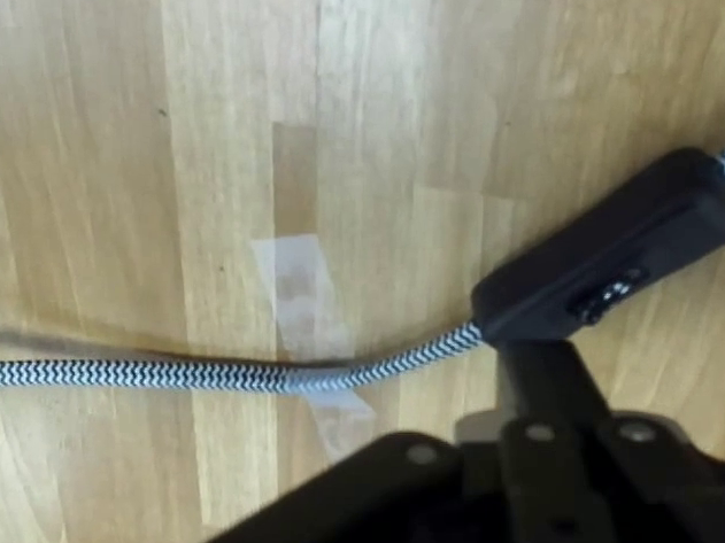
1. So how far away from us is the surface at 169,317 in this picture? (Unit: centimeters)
~22.6 cm.
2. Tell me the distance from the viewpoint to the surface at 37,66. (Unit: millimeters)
~204 mm.
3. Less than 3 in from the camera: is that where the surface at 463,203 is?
No.
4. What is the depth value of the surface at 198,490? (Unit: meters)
~0.254 m.
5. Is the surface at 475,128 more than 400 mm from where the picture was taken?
No.
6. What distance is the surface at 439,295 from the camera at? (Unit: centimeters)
~20.0 cm.
